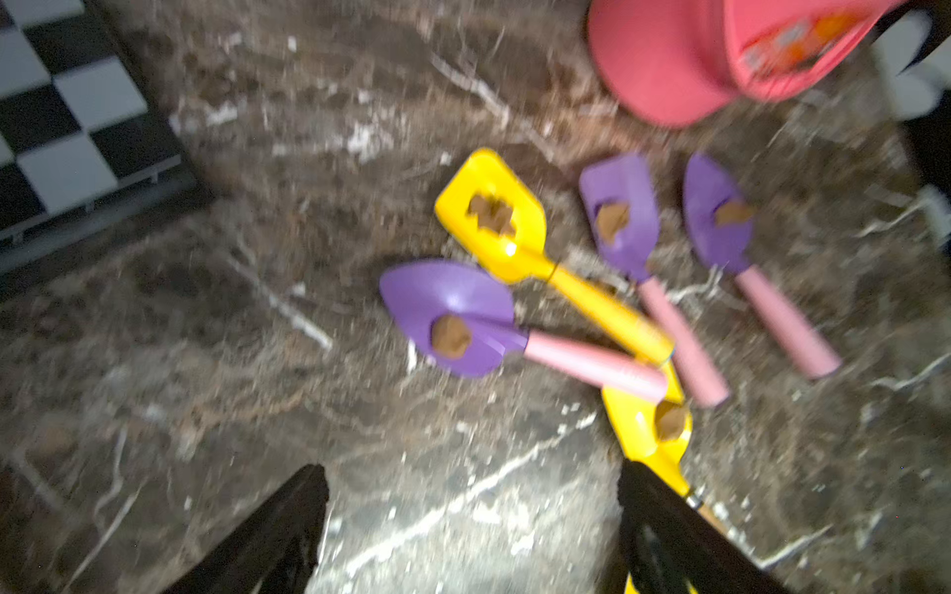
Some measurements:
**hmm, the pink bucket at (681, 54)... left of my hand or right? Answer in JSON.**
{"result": "right"}

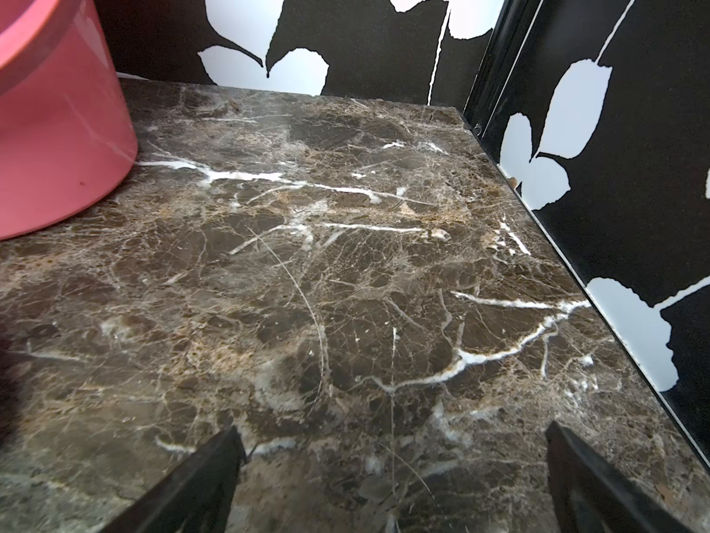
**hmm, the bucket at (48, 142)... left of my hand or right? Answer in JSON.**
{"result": "left"}

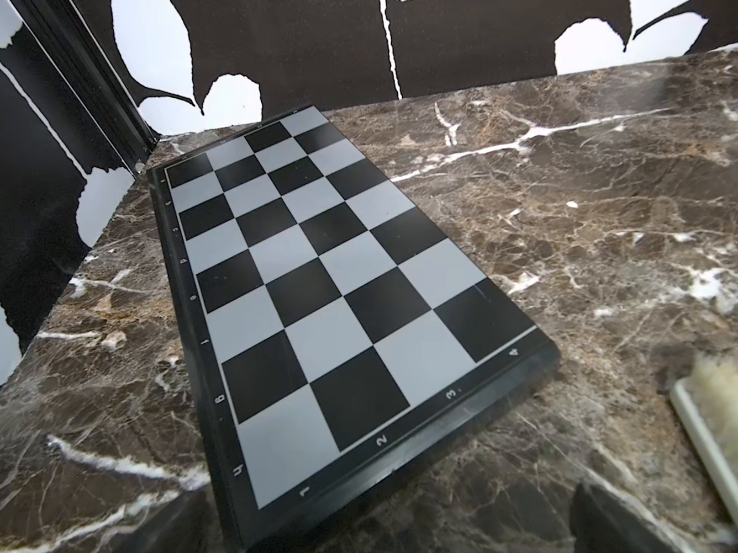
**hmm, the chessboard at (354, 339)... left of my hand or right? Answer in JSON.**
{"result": "left"}

